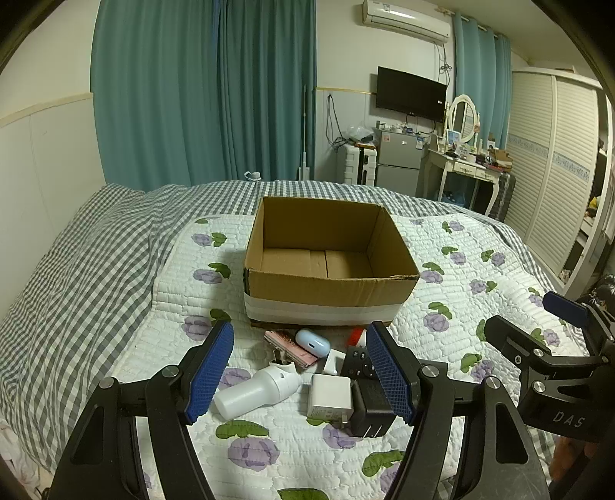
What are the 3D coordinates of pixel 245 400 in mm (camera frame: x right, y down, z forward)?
(-54, 139, 207)

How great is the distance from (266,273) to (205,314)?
13.6 cm

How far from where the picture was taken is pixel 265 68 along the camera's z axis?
166.4 centimetres

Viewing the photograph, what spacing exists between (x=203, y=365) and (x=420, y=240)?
53.7cm

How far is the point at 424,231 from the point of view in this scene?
0.52 m

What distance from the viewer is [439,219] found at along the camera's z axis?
0.55m

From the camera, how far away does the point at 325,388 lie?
24.1cm

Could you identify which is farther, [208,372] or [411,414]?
[208,372]

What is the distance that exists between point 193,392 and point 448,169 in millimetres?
2251

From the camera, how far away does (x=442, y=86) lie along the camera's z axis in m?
1.48

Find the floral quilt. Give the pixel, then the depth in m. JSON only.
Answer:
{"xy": [481, 265], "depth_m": 0.423}

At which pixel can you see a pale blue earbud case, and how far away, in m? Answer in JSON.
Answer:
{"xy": [312, 341], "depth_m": 0.284}

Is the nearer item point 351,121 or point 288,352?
point 288,352

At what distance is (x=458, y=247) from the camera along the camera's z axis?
0.47m

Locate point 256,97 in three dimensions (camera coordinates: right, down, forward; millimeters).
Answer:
(-403, -1604, 1849)

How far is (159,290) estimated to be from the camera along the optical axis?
31.5 cm

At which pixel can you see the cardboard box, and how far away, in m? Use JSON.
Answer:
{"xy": [331, 285], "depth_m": 0.260}

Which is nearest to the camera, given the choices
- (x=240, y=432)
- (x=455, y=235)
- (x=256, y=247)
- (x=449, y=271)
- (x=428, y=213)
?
(x=240, y=432)

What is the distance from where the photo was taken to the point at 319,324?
0.31 meters

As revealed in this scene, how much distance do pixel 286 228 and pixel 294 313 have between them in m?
0.19
